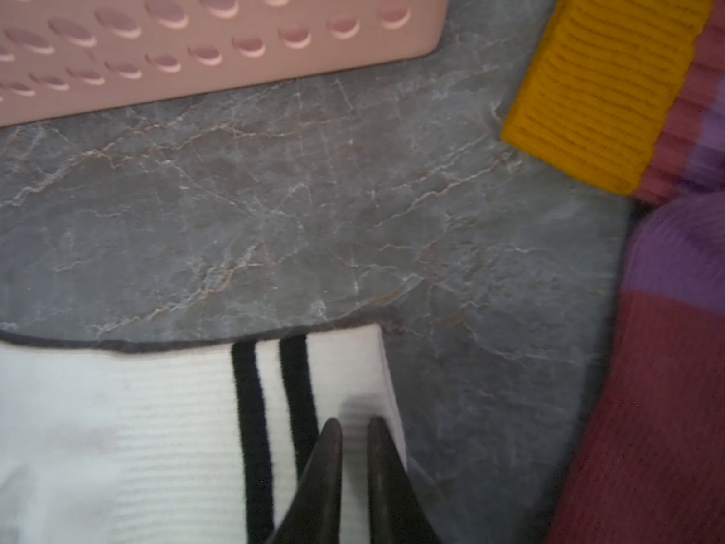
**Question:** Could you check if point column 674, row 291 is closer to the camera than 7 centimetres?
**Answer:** nope

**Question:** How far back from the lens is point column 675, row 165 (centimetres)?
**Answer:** 9.0 centimetres

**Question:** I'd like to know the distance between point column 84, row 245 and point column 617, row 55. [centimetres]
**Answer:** 20.1 centimetres

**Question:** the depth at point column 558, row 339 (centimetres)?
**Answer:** 9.7 centimetres

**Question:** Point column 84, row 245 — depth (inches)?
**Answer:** 4.8 inches

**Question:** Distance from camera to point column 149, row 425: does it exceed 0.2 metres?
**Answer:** nope

